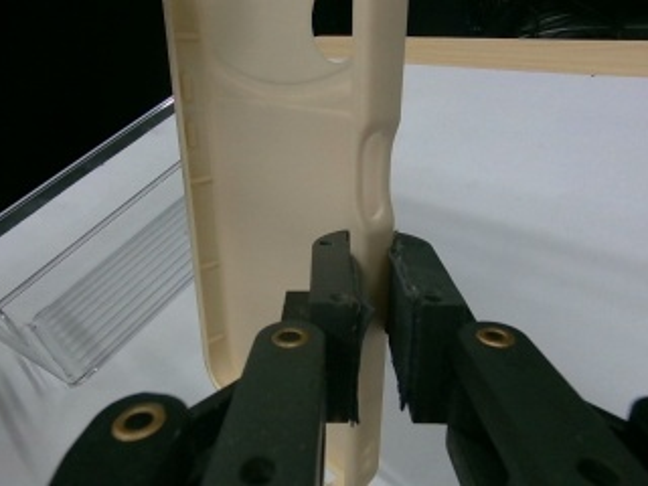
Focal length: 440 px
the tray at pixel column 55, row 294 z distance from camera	13 inches.
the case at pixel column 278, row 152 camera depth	6 inches.
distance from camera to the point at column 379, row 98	3 inches.
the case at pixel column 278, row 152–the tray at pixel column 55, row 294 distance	11 inches.
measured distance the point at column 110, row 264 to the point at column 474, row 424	13 inches.
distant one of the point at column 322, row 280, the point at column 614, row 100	The point at column 614, row 100.
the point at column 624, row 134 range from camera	11 inches.
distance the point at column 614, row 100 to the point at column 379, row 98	11 inches.
